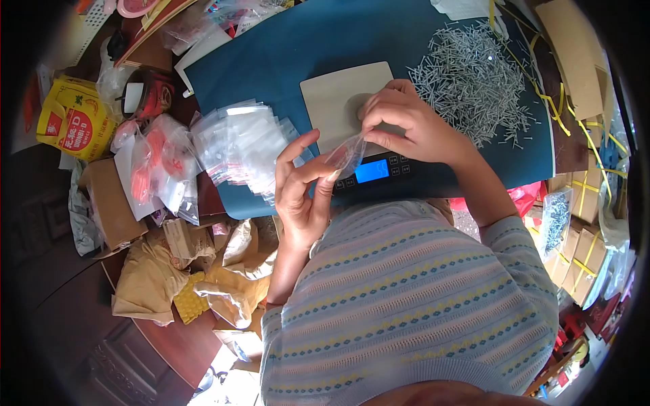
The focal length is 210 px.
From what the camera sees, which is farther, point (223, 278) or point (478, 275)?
point (223, 278)

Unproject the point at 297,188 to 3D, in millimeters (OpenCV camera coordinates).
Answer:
(-26, -13, 199)

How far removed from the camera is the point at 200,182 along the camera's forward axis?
0.435m

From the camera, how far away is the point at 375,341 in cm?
15.8

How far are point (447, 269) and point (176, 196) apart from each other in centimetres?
51.2

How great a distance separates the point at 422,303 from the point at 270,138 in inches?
14.29

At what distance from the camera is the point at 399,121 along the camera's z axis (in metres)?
0.191

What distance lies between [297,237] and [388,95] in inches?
7.67

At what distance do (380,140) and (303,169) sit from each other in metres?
0.094

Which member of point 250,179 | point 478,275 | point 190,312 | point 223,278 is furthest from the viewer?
point 190,312

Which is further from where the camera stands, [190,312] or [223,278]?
[190,312]

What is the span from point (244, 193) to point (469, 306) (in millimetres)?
425

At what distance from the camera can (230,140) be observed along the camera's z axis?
37.9cm

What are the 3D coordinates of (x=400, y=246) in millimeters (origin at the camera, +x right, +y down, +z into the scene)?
(81, 49, 212)

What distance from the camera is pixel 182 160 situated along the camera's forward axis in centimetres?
38.2

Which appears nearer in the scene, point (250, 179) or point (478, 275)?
point (478, 275)

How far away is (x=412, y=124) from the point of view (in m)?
0.188

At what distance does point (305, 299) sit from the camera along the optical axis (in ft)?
0.724

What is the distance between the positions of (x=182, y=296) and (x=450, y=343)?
1.248 meters

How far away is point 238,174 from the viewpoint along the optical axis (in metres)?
0.396

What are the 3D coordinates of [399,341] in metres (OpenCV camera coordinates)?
(0.067, 0.126, 0.148)

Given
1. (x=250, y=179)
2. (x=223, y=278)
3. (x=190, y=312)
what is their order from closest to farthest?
(x=250, y=179), (x=223, y=278), (x=190, y=312)

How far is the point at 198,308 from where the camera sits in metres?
1.000
